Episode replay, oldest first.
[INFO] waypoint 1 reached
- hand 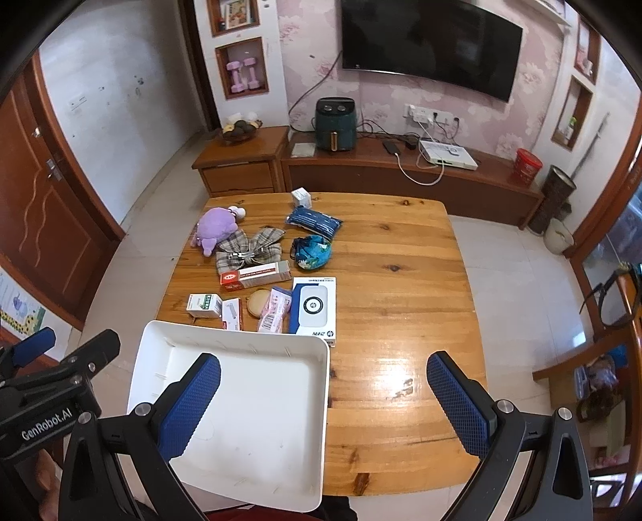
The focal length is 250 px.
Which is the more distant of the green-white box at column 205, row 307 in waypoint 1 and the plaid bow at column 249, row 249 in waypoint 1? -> the plaid bow
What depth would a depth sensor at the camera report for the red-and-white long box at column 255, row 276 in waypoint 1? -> 17.4 inches
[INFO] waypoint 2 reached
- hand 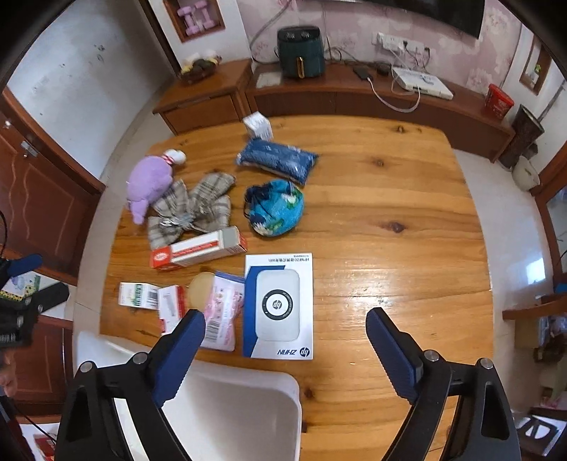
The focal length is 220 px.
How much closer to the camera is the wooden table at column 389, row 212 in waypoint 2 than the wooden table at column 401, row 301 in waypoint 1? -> 6.4 inches
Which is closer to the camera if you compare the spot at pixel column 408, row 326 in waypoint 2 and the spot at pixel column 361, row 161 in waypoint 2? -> the spot at pixel column 408, row 326 in waypoint 2
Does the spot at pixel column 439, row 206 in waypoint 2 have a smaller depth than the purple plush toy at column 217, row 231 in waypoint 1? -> yes
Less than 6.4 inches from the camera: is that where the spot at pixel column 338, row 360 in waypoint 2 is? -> no
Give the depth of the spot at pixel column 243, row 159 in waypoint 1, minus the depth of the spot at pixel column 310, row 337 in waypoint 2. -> 35.1 inches
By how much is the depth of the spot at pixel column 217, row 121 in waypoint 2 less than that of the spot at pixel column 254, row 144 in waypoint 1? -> 6.4 inches
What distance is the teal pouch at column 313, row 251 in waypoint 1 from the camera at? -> 18.7 inches
